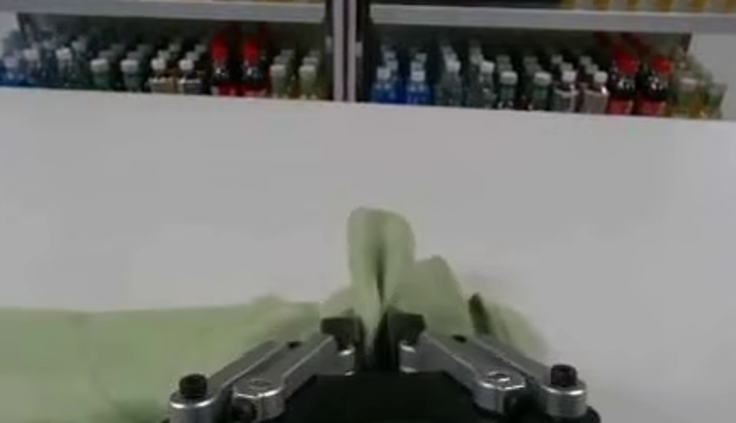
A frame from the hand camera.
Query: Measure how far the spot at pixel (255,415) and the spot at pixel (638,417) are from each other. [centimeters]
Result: 17.3 centimetres
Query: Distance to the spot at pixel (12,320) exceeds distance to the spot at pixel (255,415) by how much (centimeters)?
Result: 11.0 centimetres
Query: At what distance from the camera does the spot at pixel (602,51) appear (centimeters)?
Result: 141.3 centimetres
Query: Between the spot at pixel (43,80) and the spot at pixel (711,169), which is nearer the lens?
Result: the spot at pixel (711,169)
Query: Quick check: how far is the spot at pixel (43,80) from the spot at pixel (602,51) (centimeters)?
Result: 137.0 centimetres
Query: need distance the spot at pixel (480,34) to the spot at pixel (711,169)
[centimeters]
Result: 112.7 centimetres
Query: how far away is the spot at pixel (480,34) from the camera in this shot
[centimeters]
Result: 148.2 centimetres
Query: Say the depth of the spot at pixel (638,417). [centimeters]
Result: 23.8 centimetres
